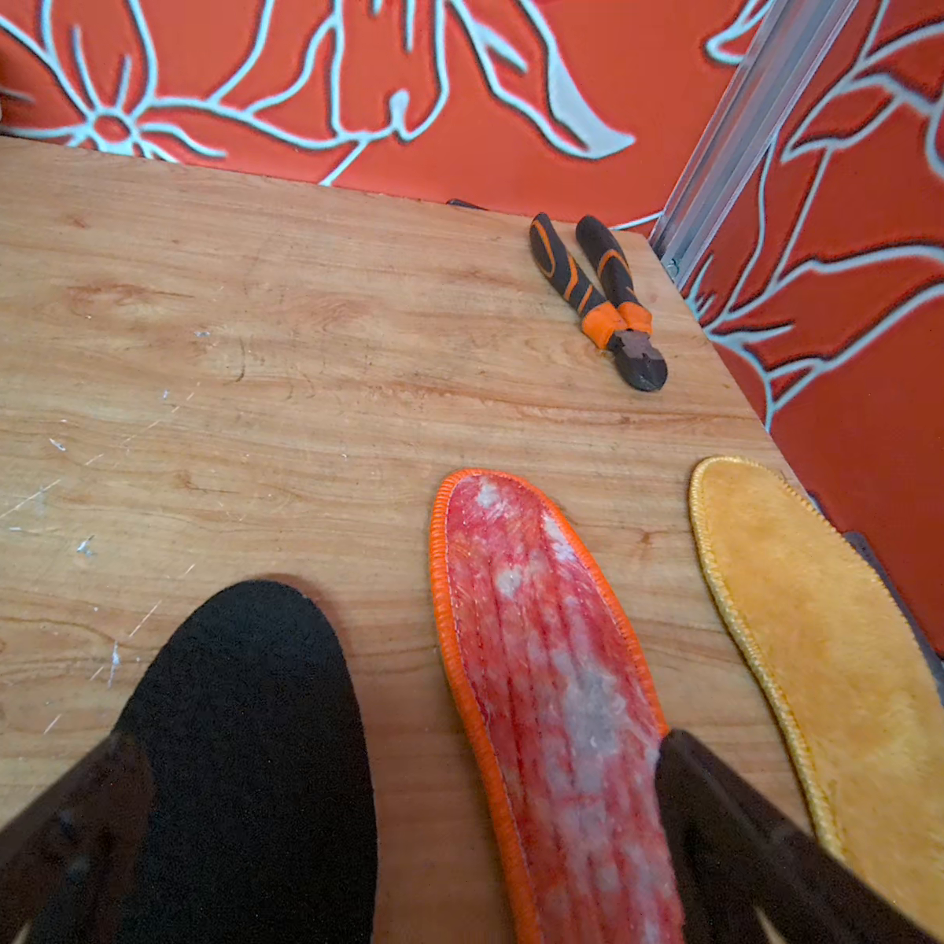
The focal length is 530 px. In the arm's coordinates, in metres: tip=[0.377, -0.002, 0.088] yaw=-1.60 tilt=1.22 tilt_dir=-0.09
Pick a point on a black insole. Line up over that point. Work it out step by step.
Black insole: pixel (241, 713)
Spot straight below the gripper: (357, 838)
Offset right in the image ≈ -0.037 m
Offset up in the image ≈ 0.029 m
Image right, in the arm's axes = (cos(yaw), sin(yaw)) = (cos(-1.60), sin(-1.60)) = (-0.029, -1.000)
Image up, in the arm's axes = (-sin(yaw), cos(yaw)) = (1.000, -0.029)
Move = offset right × image right + offset up × image up = -0.037 × (-0.029, -1.000) + 0.029 × (1.000, -0.029) = (0.030, 0.036) m
Target = tip + move = (0.377, -0.002) + (0.030, 0.036) = (0.407, 0.034) m
Length of the move = √(0.030² + 0.036²) = 0.047 m
Lined up already (within 0.02 m)? 0.047 ≥ 0.02, so no
